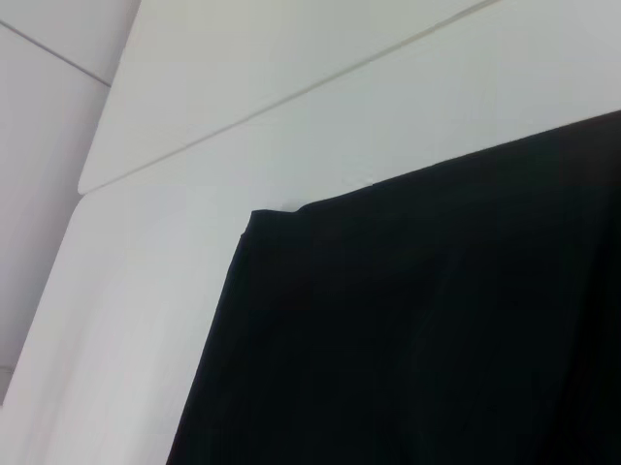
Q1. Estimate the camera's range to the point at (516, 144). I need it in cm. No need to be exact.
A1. 27 cm from the camera.

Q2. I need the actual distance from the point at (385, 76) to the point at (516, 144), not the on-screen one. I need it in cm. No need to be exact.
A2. Around 12 cm, point to point.

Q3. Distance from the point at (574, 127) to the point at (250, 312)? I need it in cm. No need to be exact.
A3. approx 21 cm

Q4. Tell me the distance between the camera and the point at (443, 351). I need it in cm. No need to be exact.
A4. The camera is 26 cm from the point at (443, 351).

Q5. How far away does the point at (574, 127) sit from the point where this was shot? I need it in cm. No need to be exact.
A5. Approximately 25 cm.

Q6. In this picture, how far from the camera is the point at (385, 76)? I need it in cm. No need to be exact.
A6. Its depth is about 37 cm.

